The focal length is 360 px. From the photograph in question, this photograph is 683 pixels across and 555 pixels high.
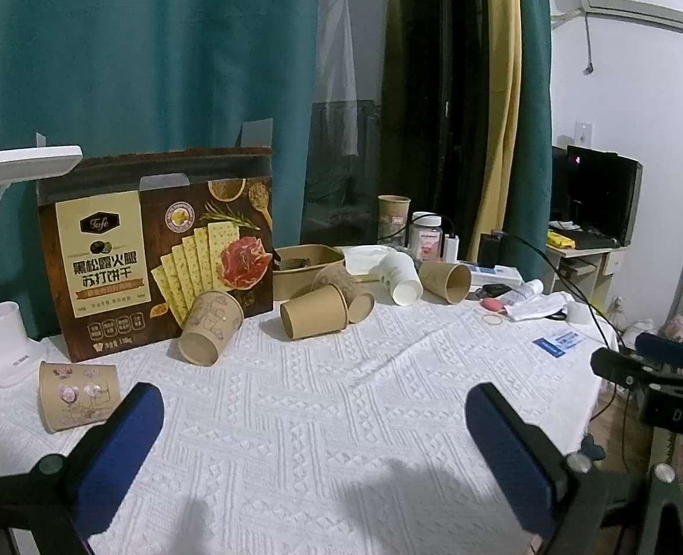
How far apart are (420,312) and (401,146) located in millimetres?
949

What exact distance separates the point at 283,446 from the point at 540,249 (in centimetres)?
116.3

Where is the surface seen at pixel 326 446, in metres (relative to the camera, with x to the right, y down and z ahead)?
(-0.012, 0.167, 0.328)

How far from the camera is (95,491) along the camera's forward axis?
0.06m

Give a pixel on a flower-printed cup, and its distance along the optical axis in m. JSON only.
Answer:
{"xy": [77, 396], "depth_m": 0.269}

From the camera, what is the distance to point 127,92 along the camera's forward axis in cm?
42.5

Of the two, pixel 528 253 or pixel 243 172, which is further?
pixel 528 253

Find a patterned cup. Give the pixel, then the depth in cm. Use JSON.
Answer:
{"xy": [209, 328], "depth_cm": 42.4}

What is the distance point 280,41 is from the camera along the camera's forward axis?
0.51 metres

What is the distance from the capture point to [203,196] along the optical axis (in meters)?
0.46

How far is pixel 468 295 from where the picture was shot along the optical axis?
0.69 metres

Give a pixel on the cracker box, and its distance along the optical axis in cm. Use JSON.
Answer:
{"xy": [158, 245], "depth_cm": 43.3}

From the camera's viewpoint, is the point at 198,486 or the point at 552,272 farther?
the point at 552,272

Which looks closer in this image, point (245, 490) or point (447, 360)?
point (245, 490)

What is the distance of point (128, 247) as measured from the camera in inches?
15.94

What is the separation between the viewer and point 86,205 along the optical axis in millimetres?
351

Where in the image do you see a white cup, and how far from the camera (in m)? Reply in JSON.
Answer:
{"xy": [399, 277], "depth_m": 0.626}

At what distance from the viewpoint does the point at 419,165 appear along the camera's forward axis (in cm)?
132.7

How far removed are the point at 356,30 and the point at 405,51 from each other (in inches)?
11.62

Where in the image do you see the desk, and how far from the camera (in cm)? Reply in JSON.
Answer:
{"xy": [317, 467], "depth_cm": 30.1}

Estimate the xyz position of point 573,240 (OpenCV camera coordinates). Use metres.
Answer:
(0.945, -0.151, 1.241)

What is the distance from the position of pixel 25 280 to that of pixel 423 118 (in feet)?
4.37

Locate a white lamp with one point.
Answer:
(3, 347)
